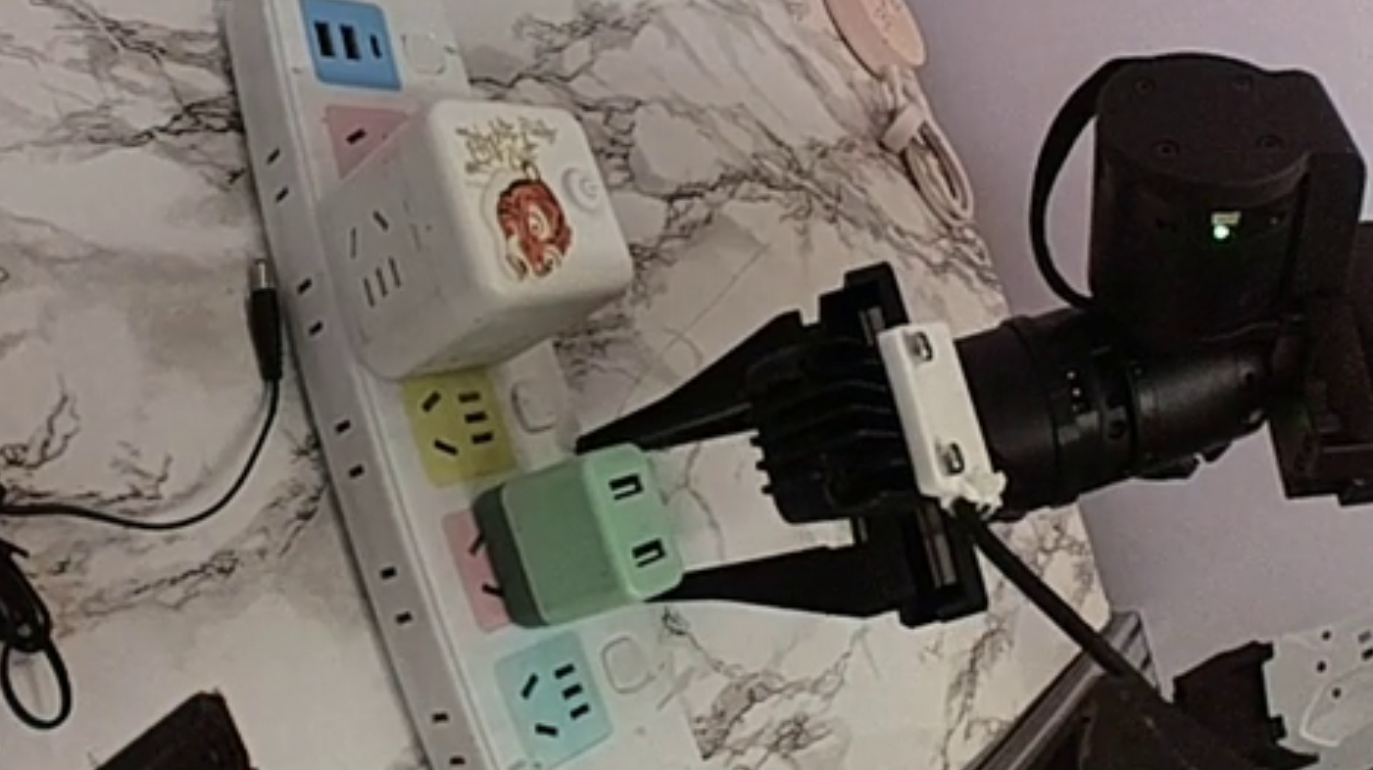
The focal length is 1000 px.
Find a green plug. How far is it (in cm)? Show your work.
Location: (574, 533)
Opposite edges: (557, 466), (602, 612)
Span in pixels = sqrt((602 - 557)^2 + (612 - 466)^2) = 153 px
Real span ≈ 3.9 cm
Distance from the camera = focal length * real span / span in pixels = 1000 * 3.9 / 153 = 25.5 cm
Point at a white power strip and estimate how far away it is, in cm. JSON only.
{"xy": [557, 730], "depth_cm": 25.1}
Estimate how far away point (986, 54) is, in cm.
82.4
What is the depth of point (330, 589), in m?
0.253
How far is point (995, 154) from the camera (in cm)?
81.4
